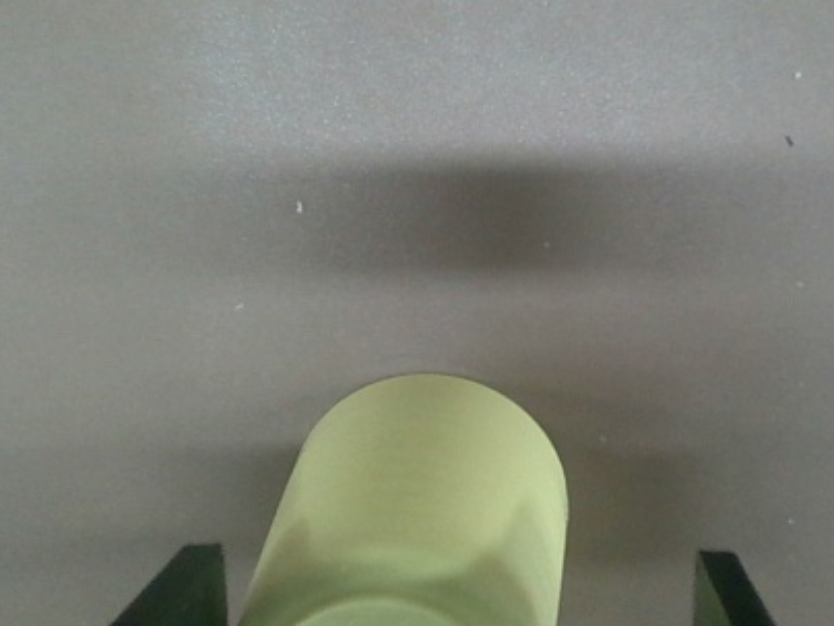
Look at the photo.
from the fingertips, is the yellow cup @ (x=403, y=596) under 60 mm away yes
